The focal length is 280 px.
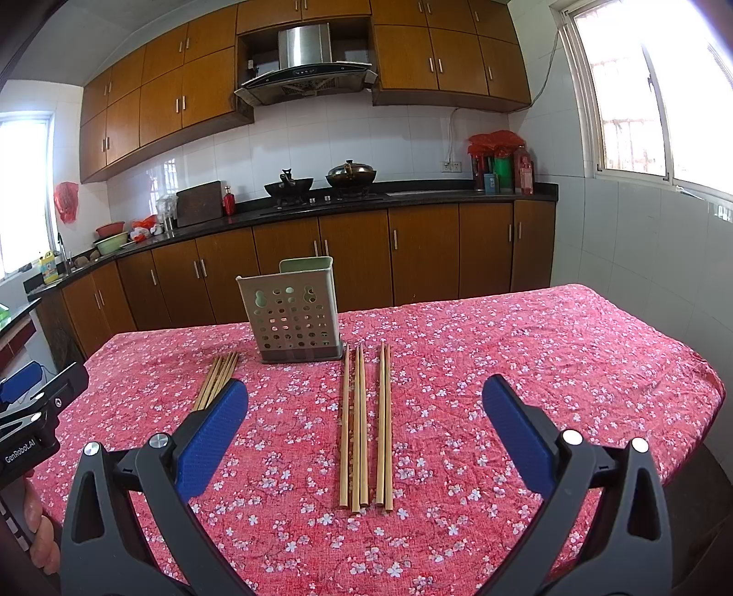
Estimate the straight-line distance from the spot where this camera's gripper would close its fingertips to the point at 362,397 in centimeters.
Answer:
22.3

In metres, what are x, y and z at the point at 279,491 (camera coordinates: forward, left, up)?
(0.214, 0.083, -0.184)

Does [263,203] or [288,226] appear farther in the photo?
[263,203]

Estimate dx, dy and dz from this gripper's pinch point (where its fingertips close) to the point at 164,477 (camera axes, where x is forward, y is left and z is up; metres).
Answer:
(-0.082, 0.052, -0.009)

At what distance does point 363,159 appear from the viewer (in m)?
1.92

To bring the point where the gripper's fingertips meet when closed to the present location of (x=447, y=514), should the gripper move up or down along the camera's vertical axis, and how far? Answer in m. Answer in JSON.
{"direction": "down", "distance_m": 0.148}

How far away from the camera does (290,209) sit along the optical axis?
155.6 centimetres

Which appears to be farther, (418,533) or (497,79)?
(497,79)

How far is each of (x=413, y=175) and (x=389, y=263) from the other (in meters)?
0.84

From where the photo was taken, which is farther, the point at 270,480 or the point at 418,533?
the point at 270,480

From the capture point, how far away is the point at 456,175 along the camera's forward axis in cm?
199.6

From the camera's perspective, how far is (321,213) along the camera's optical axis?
1489mm

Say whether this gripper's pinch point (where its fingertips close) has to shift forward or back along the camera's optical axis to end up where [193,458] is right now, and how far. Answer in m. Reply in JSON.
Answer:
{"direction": "back", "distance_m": 0.067}

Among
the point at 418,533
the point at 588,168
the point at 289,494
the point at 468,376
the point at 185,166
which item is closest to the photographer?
the point at 418,533

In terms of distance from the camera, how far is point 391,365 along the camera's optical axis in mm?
396

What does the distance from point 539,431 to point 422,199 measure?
157.4 cm

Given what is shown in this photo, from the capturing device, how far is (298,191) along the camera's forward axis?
5.331ft

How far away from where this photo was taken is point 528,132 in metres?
1.62

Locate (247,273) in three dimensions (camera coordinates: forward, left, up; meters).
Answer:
(1.571, 0.701, 0.148)

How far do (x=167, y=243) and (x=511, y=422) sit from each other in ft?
6.32

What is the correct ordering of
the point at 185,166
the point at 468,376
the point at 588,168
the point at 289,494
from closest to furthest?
the point at 289,494 < the point at 468,376 < the point at 588,168 < the point at 185,166

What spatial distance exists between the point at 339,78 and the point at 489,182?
1.25 meters

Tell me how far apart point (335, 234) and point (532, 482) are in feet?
5.07

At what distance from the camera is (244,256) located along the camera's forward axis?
153.3 cm

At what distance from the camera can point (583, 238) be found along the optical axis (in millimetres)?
1341

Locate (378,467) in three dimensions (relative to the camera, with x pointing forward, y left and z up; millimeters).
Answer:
(236, -11, -162)

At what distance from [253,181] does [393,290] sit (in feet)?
4.37
